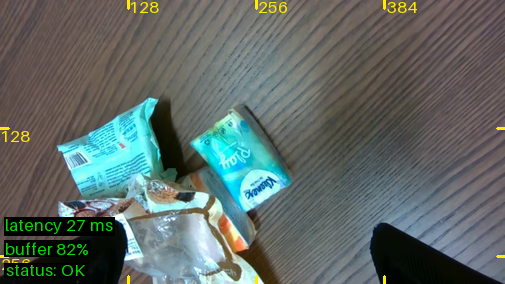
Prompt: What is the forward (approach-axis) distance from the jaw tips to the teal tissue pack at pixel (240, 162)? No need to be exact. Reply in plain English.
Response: The teal tissue pack at pixel (240, 162) lies ahead of the gripper tips, along the gripper axis, by 102 millimetres.

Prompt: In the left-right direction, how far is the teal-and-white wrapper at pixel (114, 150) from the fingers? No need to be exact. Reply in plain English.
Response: The left/right displacement of the teal-and-white wrapper at pixel (114, 150) relative to the tool tip is 120 millimetres left.

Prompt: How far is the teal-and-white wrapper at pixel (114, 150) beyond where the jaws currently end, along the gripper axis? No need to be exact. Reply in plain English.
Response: Looking down the gripper's axis, the fingertips are behind the teal-and-white wrapper at pixel (114, 150) by 128 millimetres.

